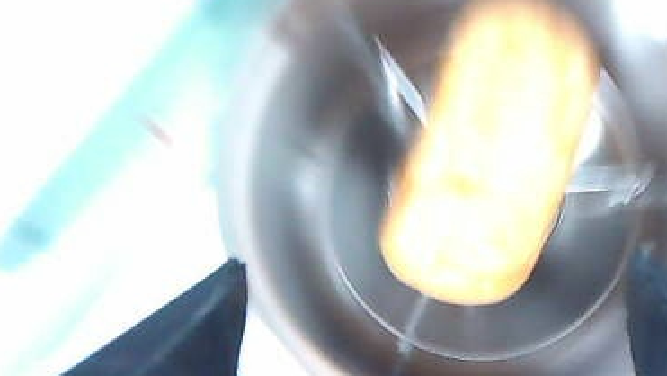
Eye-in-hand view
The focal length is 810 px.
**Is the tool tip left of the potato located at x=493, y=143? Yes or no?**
yes

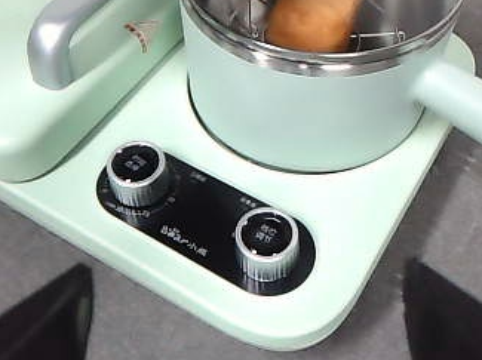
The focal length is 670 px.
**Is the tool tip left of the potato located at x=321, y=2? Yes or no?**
yes

